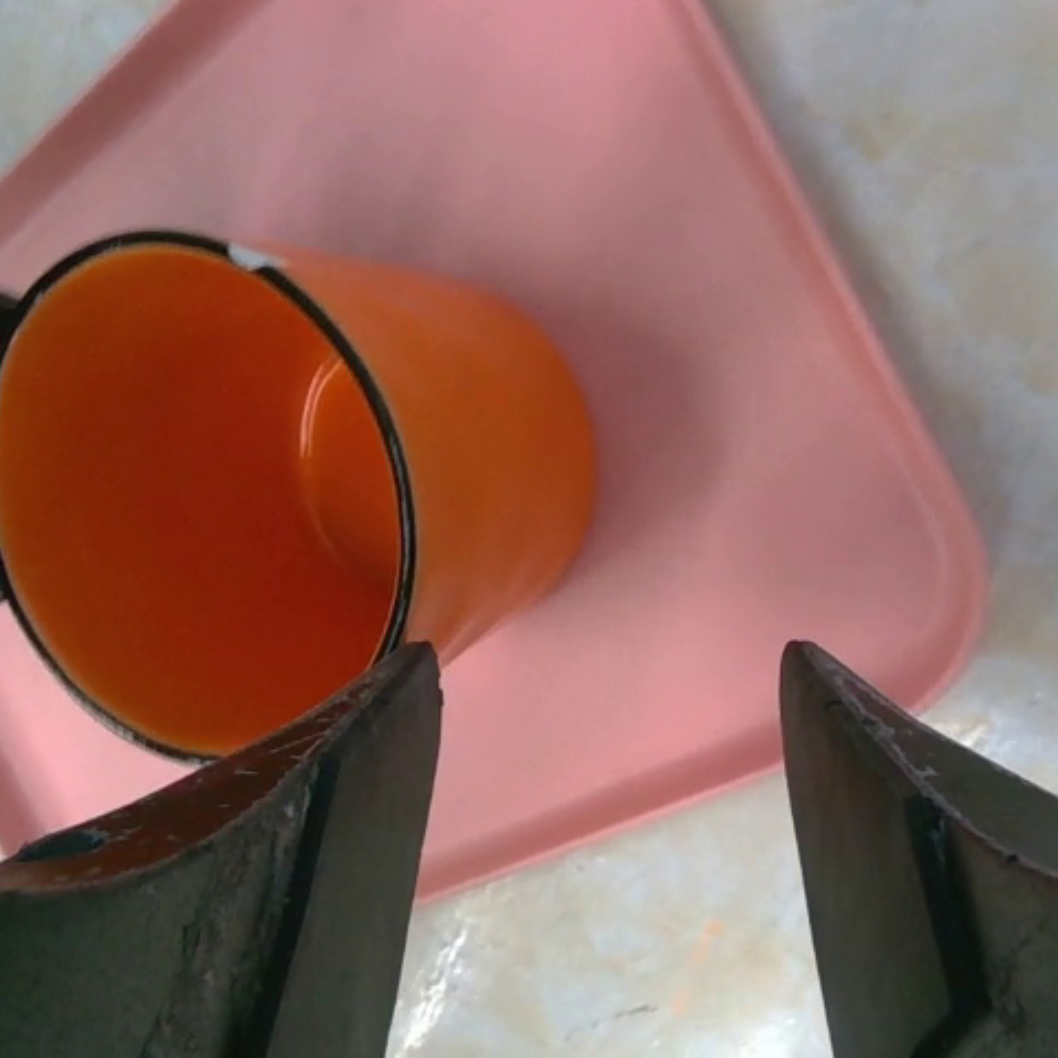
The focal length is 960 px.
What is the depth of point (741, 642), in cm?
21.4
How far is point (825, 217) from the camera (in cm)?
19.4
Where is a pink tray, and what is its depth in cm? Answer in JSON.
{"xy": [519, 144], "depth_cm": 21.2}
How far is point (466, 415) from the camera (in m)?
0.164
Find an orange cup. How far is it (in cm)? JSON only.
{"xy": [272, 461], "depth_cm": 22.6}
